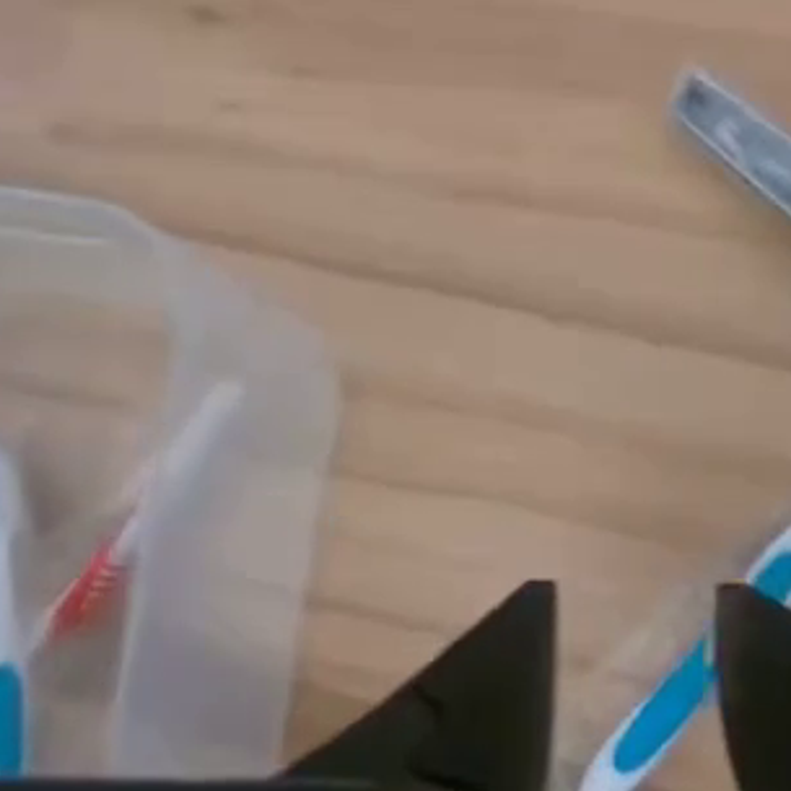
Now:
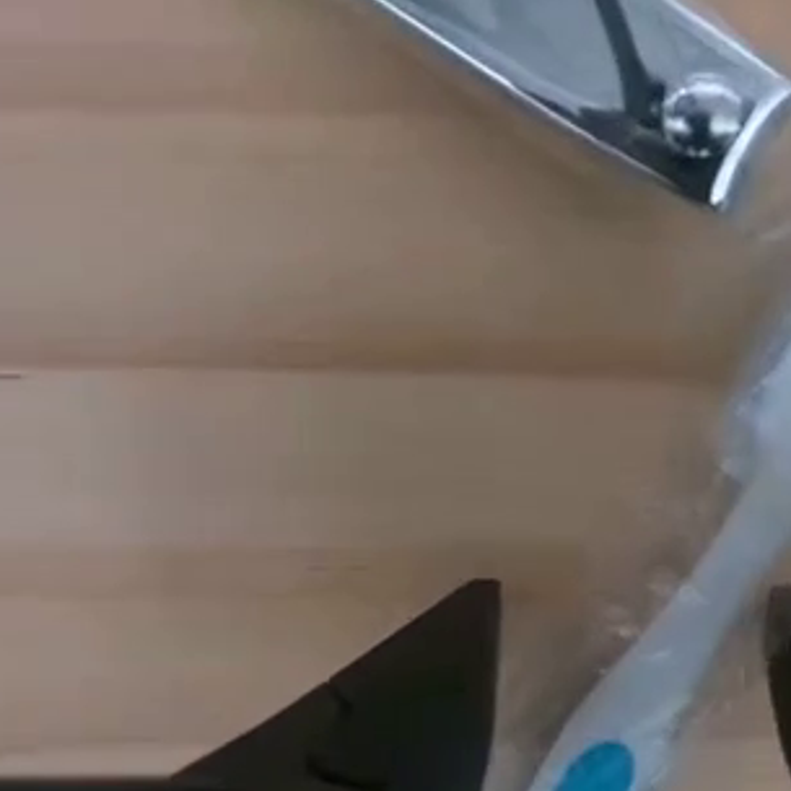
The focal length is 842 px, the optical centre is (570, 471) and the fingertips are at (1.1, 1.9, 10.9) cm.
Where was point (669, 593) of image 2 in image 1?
out of view
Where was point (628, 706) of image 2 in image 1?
out of view
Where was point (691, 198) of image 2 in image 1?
out of view
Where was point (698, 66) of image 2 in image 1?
out of view
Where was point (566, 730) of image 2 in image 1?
[772, 545]
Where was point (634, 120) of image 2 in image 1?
out of view
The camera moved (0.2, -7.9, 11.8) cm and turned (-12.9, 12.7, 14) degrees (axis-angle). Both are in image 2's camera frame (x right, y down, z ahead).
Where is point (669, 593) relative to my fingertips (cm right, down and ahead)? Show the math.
Match in image 1: out of view, so can't triangulate
Depth by eye ~ 12.7 cm
Right of the camera = (x - centre x) * depth / focal length = (669 - 570) * 12.7 / 842 = 1.5 cm
Down from the camera = (y - centre y) * depth / focal length = (593 - 471) * 12.7 / 842 = 1.8 cm
From the fingertips = (right, down, depth) - fingertips = (1.5, 1.8, 12.7) - (1.1, 1.9, 10.9) = (0.4, -0.1, 1.8) cm
Is that point where the fingertips would close? no
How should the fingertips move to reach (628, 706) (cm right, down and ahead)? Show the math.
Match in image 1: out of view, so can't triangulate
Depth by eye ~ 12.2 cm
Right of the camera = (x - centre x) * depth / focal length = (628 - 570) * 12.2 / 842 = 0.8 cm
Down from the camera = (y - centre y) * depth / focal length = (706 - 471) * 12.2 / 842 = 3.4 cm
From the fingertips = (right, down, depth) - fingertips = (0.8, 3.4, 12.2) - (1.1, 1.9, 10.9) = (-0.3, 1.5, 1.3) cm
Is that point where the fingertips would close? no
